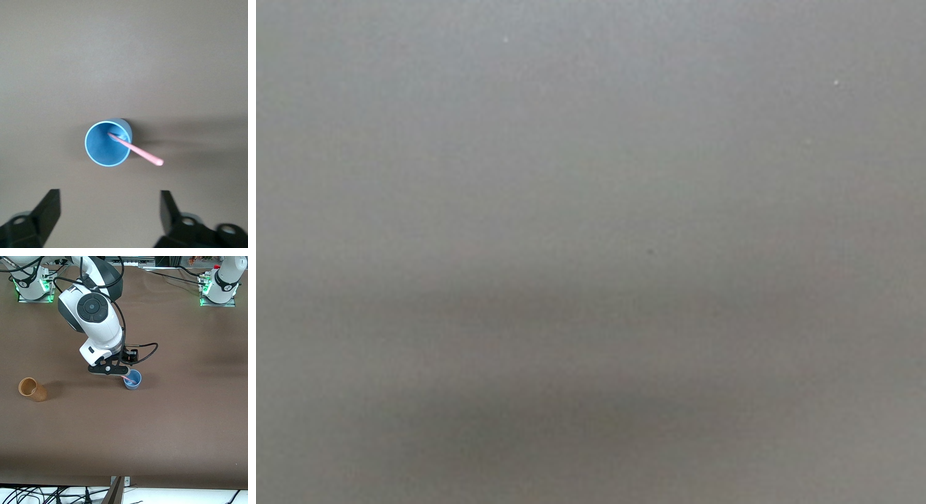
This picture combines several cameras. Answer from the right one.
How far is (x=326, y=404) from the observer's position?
0.610m

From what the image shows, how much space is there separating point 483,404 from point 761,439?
0.181m

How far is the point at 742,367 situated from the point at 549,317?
0.416ft

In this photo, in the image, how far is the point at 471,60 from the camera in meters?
0.564

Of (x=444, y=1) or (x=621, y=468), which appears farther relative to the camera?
(x=621, y=468)

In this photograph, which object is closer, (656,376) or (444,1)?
(444,1)

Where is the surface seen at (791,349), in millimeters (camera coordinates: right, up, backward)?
(129, -62, -610)

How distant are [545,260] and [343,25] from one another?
0.183 m

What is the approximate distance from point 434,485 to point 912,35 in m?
0.411

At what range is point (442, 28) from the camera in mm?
559

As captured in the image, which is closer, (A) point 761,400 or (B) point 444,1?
(B) point 444,1

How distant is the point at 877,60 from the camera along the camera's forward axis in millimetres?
570

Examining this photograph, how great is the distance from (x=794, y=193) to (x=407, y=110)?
0.241m

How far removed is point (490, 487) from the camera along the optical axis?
626mm

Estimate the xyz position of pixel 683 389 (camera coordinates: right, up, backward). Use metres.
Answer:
(0.060, -0.087, -0.615)

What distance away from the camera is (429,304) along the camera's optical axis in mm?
597

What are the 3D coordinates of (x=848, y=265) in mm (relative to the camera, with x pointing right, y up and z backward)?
(163, -8, -599)

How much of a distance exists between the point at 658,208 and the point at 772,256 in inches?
3.06

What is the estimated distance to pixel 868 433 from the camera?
2.050ft

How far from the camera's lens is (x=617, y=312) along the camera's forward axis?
1.974ft

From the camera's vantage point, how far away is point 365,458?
0.619m
